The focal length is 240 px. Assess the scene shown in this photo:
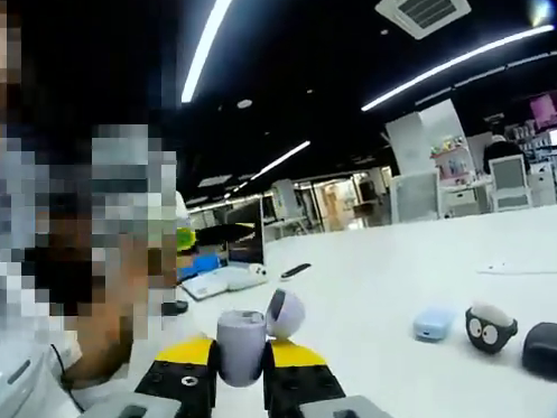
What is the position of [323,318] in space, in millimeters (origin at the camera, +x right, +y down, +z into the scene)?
(81, 184, 369)

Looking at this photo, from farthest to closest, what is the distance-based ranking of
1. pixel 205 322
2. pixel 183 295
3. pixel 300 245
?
pixel 300 245
pixel 183 295
pixel 205 322

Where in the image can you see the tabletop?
[433, 393]

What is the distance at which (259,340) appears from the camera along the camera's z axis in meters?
0.09

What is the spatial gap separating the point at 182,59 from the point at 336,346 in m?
2.69

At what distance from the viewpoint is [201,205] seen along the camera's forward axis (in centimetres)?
565.0

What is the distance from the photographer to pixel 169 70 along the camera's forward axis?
207.1 centimetres

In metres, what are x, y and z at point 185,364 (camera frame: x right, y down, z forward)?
(-0.034, 0.059, 0.070)

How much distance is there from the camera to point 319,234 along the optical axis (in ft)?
5.05

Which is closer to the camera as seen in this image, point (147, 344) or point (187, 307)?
point (147, 344)

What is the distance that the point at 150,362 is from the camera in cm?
29.2

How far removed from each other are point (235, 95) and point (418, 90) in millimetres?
3426

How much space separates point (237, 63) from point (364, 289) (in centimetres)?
269.5

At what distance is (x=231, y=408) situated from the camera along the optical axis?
0.18 metres

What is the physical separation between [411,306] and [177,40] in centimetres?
253.3

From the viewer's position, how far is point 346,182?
5.73m

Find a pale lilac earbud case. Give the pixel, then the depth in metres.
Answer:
[242, 347], 0.085 metres

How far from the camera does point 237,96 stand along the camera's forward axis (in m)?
3.00
